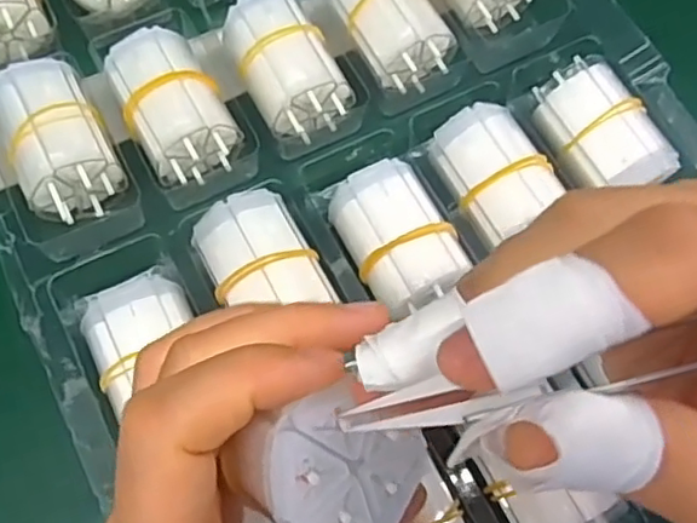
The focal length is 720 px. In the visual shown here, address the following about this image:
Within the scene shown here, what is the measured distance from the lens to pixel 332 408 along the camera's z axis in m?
0.156

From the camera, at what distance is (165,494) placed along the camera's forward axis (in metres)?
0.138

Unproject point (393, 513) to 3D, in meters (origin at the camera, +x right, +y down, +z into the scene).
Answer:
(0.010, 0.057, 0.163)

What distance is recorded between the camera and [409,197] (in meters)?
0.279

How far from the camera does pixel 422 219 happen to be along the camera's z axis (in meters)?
0.277

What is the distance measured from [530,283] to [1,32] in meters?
0.290

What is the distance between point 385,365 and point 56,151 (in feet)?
0.634

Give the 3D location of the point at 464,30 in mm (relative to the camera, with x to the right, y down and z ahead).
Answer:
(54, -108, 340)

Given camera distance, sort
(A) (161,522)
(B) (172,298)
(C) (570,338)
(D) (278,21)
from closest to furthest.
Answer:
(C) (570,338), (A) (161,522), (B) (172,298), (D) (278,21)

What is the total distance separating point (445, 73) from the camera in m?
0.331

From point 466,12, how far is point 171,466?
0.263 meters

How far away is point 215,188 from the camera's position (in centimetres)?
31.7

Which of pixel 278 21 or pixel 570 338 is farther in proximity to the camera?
pixel 278 21

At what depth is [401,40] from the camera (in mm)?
311

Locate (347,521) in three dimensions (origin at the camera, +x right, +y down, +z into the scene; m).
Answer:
(0.000, 0.056, 0.157)

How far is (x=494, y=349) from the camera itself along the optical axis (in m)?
0.116

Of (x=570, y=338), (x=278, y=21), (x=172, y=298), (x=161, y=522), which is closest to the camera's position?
(x=570, y=338)

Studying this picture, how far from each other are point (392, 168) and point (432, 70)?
0.072 metres

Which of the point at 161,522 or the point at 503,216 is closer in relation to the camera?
the point at 161,522

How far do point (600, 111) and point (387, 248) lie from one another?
10.8cm

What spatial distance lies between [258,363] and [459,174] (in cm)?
16.9

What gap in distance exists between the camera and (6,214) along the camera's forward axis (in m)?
0.281

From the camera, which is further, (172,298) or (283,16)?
(283,16)
